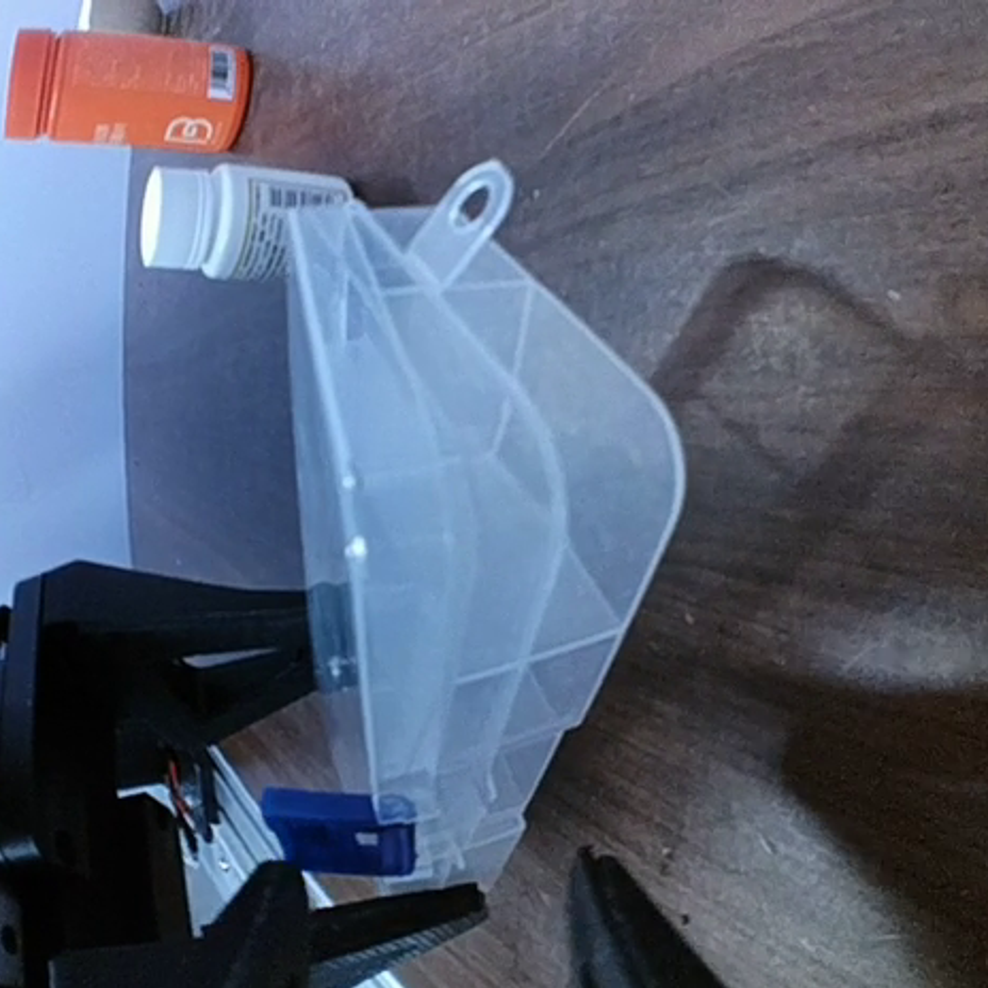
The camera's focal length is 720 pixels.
Q1. If I put my fingers on the left side of the blue latch at [326, 831], from the camera's view, are they between the blue latch at [326, 831] and the orange bottle at [81, 86]?
A1. Yes.

Q2. To give the orange bottle at [81, 86] more sideways clearance from the blue latch at [326, 831], which way should the orange bottle at [81, 86] be slid in the image, left or right?
A2. Left.

Q3. If the true camera distance of the blue latch at [326, 831] were mistakenly recorded as the distance of the small white bottle at [213, 222], would the recorded value for the small white bottle at [213, 222] be too low or too high?
A3. Too low.

Q4. Does the right side of the frame lie nearer to the small white bottle at [213, 222] than the left side does?
A4. No.

